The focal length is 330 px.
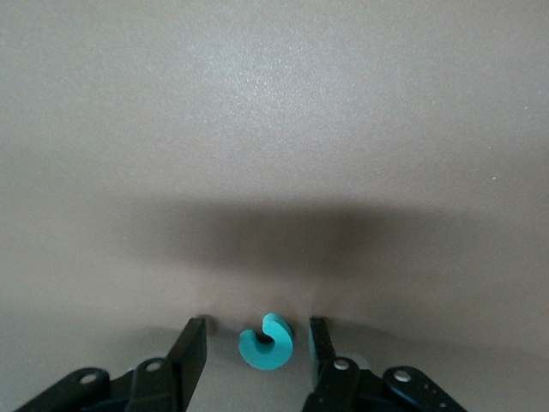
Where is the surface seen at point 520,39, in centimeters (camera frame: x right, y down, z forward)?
(9.8, -6.9, 13.3)

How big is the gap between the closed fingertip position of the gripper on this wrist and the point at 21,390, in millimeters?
123

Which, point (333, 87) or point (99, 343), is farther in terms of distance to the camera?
point (99, 343)

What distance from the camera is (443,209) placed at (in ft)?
0.48

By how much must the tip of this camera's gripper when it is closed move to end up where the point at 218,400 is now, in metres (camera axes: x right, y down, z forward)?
(-0.019, 0.033, 0.000)

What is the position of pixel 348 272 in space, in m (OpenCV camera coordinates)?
(0.033, 0.029, 0.152)

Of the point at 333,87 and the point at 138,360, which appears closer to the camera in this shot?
the point at 333,87

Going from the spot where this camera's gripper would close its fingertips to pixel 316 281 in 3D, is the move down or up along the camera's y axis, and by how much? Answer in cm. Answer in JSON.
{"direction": "up", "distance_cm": 2.9}

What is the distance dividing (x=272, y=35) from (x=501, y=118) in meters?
0.10

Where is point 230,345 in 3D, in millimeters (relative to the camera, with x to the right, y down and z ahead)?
(-23, 65, 160)

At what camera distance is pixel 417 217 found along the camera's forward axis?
146mm

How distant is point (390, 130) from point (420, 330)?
3.66 inches

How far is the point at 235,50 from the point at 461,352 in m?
0.17

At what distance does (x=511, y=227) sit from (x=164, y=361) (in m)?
0.15

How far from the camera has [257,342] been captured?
15.8cm

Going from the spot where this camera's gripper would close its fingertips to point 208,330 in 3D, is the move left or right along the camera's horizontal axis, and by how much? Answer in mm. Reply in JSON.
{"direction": "left", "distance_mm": 23}

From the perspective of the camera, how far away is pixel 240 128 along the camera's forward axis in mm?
143

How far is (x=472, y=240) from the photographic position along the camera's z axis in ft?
0.48

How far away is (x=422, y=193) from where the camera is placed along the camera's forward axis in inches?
5.70

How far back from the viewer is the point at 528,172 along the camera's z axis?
0.14 m

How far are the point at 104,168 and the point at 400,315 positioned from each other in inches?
5.95

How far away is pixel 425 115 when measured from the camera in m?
0.14

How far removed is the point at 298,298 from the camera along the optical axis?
155mm
